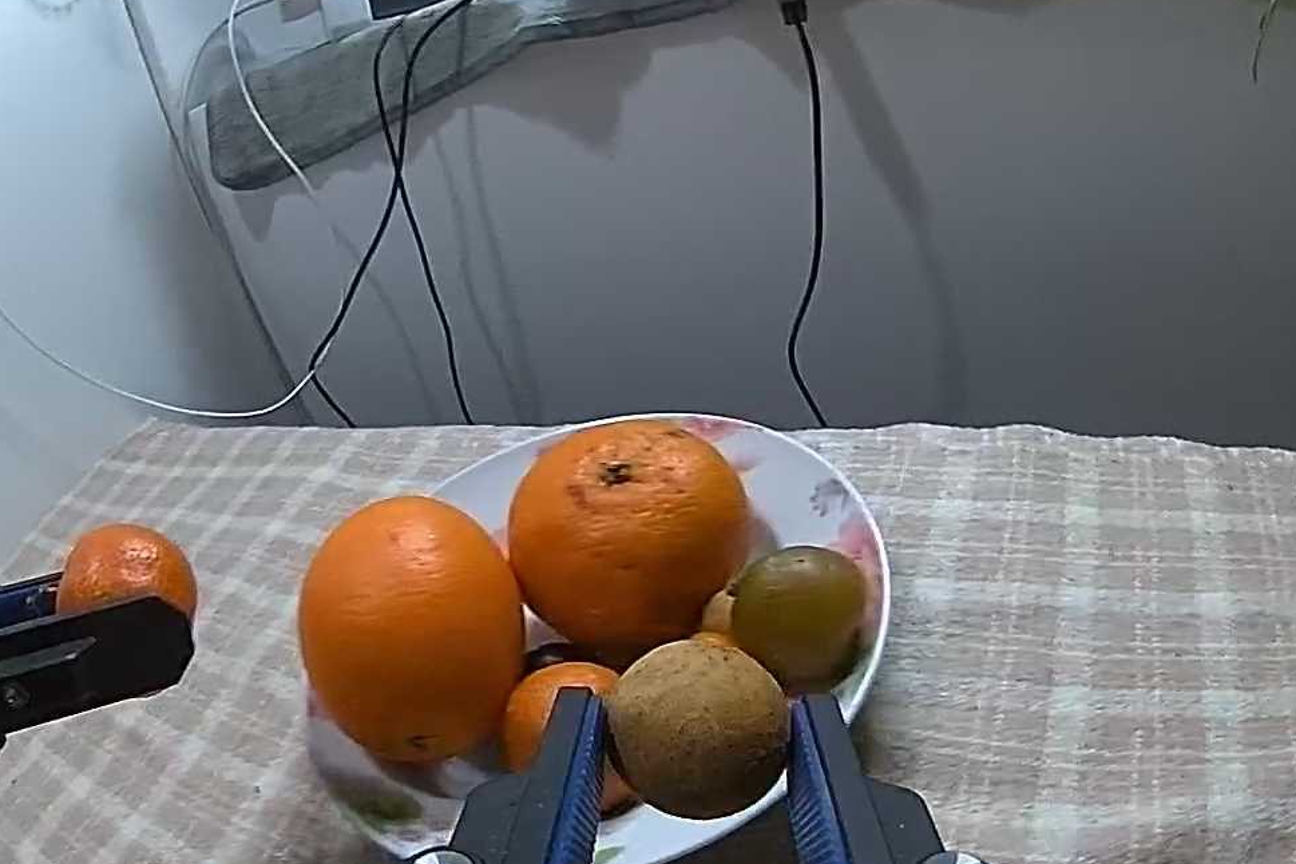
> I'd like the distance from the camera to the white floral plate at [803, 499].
That's 255 millimeters.
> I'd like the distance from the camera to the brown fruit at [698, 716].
That's 110 millimeters.
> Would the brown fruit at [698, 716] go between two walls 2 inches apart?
yep
